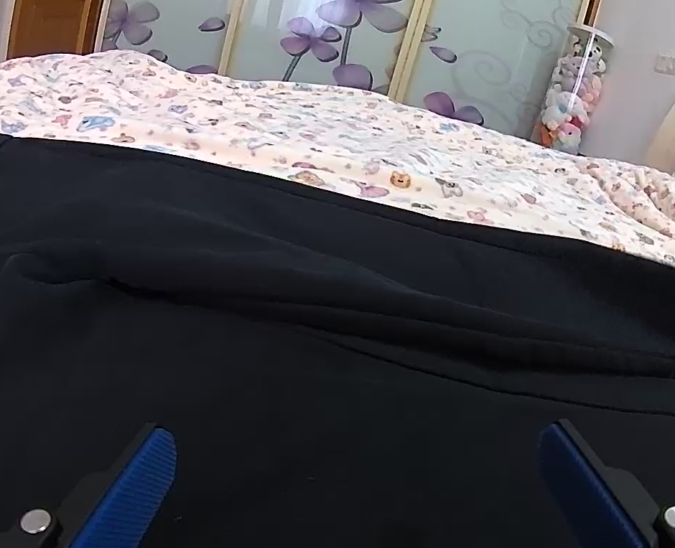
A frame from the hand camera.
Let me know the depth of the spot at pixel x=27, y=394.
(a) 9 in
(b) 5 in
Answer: b
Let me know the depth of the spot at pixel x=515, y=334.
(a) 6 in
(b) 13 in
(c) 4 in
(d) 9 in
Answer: d
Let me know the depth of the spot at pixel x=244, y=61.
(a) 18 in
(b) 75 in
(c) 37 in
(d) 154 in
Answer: b
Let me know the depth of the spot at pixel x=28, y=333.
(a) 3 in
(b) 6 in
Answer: b
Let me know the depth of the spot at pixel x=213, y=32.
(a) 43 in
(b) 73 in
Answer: b
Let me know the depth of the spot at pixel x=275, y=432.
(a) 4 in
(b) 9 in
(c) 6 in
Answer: c
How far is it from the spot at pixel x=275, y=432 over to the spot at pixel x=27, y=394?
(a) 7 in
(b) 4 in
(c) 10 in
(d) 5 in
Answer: b
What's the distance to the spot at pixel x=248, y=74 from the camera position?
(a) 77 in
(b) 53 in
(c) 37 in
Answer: a
